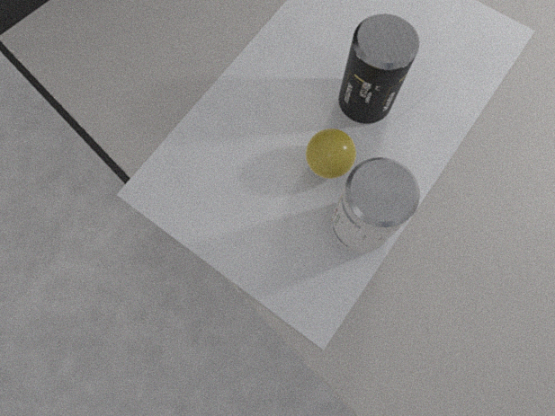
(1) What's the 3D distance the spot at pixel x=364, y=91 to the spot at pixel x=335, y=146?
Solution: about 6.7 cm
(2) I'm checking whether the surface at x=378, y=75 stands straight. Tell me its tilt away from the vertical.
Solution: about 0°
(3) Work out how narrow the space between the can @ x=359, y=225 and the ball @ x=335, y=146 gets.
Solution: about 2.2 cm
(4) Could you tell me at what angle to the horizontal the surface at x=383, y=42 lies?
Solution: about 0°
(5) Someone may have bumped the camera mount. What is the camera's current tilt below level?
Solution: about 73°
